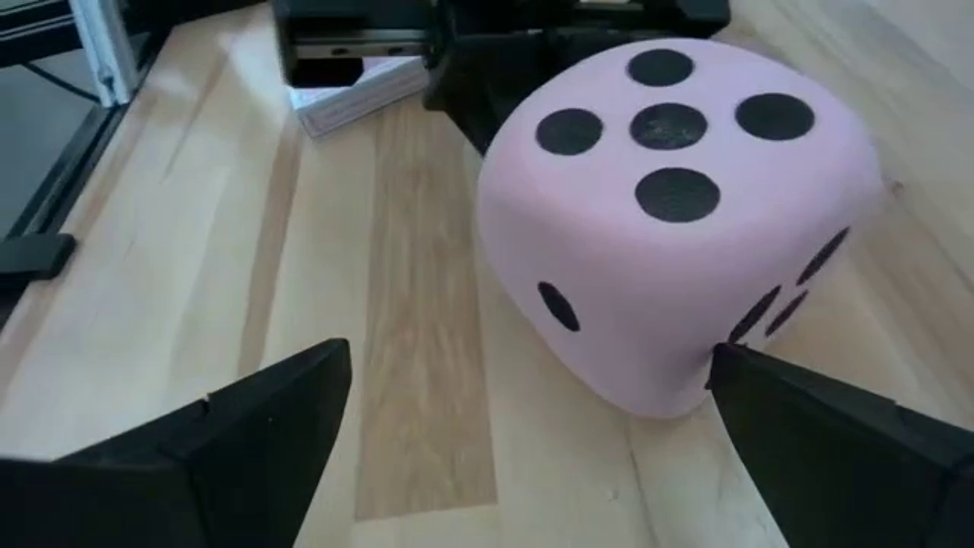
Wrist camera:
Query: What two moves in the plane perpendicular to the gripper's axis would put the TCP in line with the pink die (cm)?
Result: right 3 centimetres; up 4 centimetres
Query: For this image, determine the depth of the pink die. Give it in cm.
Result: 10 centimetres
